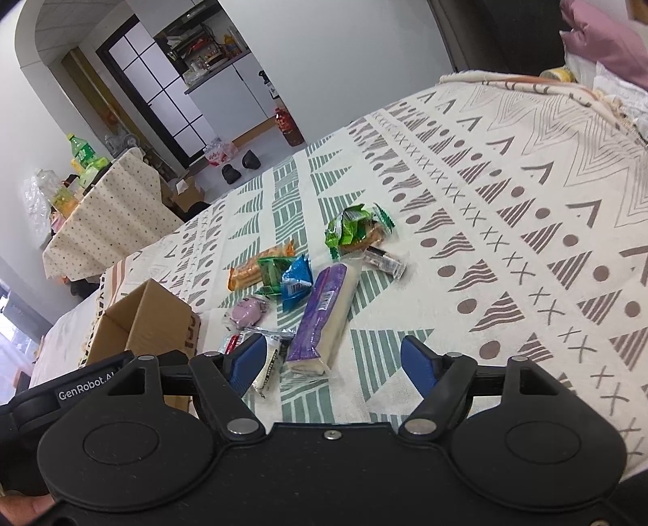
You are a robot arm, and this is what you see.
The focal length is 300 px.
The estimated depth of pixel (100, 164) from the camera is 77.1 cm.
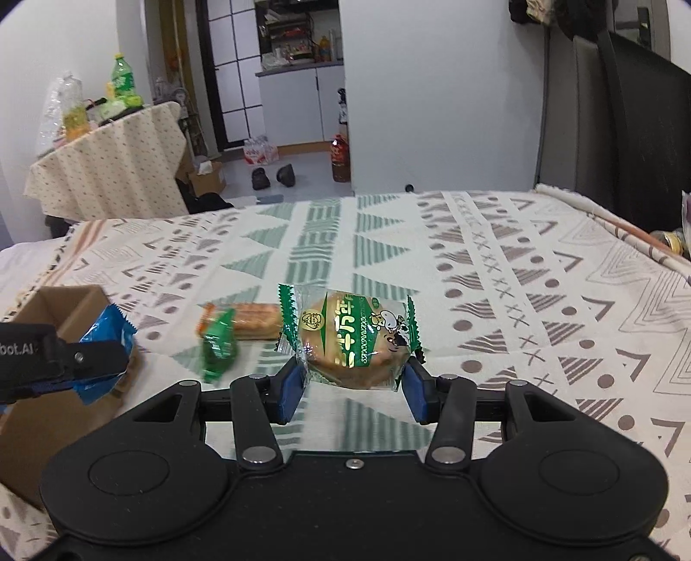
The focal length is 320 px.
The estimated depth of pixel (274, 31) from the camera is 215.7 cm.
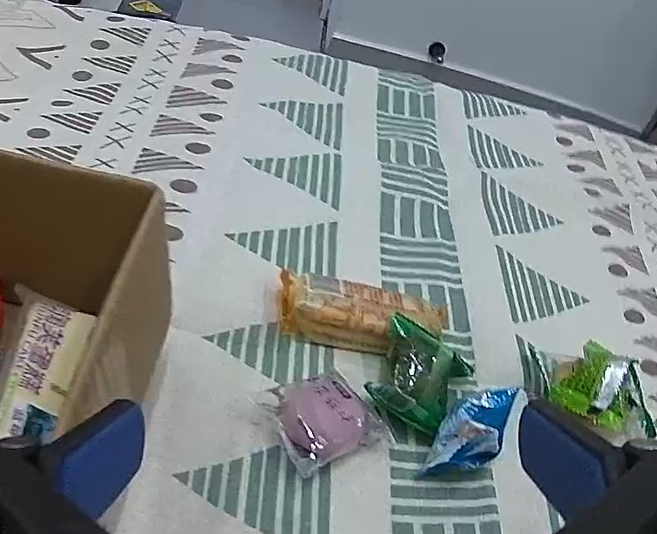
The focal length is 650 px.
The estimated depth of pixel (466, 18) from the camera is 147.6 cm.
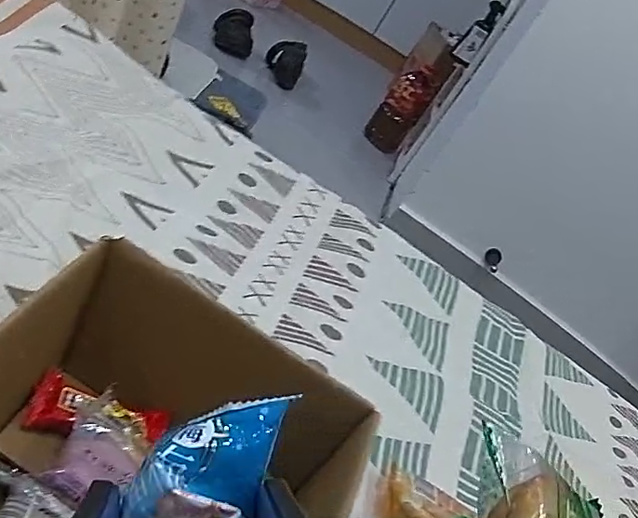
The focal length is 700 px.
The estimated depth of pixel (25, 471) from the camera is 28.5 cm.
